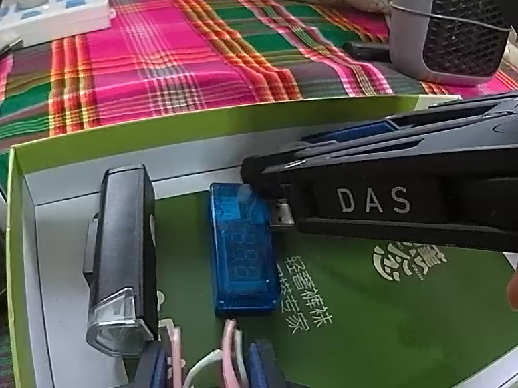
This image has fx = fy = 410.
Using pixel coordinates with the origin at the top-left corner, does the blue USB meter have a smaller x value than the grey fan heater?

yes

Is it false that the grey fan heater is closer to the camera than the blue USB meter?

yes

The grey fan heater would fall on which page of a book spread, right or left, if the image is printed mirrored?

left

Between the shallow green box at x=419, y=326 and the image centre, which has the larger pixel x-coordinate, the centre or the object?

the object

